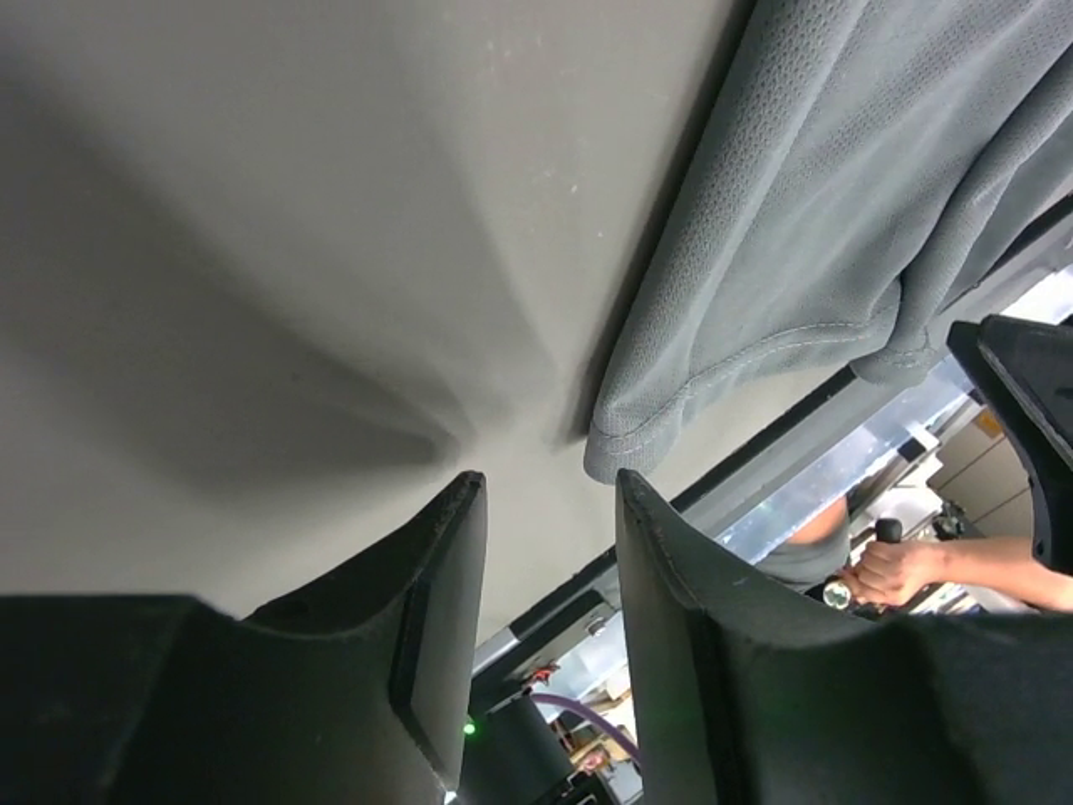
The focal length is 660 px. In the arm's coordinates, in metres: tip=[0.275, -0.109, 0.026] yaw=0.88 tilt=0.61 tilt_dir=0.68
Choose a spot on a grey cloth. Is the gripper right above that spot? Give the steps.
Grey cloth: at (889, 141)
Where the gripper would land: (507, 431)
Error right in the picture ≈ 0.110 m
Error up in the picture ≈ 0.038 m
Picture right, in the arm's axes = (cos(yaw), sin(yaw)) = (cos(0.88), sin(0.88)) = (0.637, 0.771)
Picture up, in the arm's axes = (-sin(yaw), cos(yaw)) = (-0.771, 0.637)
Move = error right · picture right + error up · picture up = 0.110 · (0.637, 0.771) + 0.038 · (-0.771, 0.637) = (0.041, 0.109) m
Goal = tip + move = (0.275, -0.109) + (0.041, 0.109) = (0.316, 0.000) m
Length of the move = √(0.041² + 0.109²) = 0.116 m
Lined up (within 0.02 m)? 0.116 ≥ 0.02, so no
